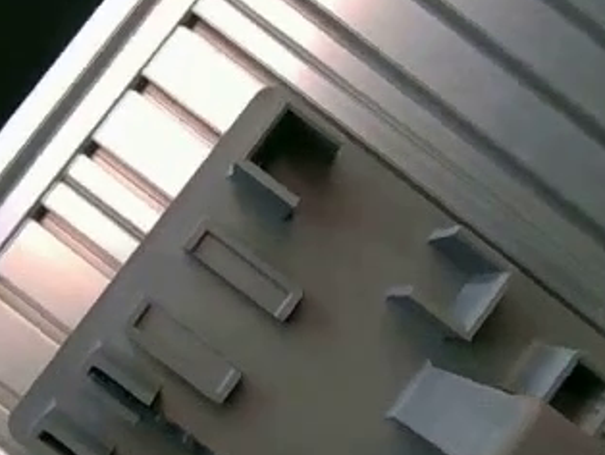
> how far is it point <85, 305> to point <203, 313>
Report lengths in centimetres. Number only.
5.7
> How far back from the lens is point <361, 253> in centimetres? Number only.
36.8
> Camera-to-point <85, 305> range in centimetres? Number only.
35.8
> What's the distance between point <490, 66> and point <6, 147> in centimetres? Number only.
24.0
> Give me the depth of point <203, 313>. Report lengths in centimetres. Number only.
35.6
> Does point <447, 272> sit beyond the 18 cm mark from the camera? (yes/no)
Yes.
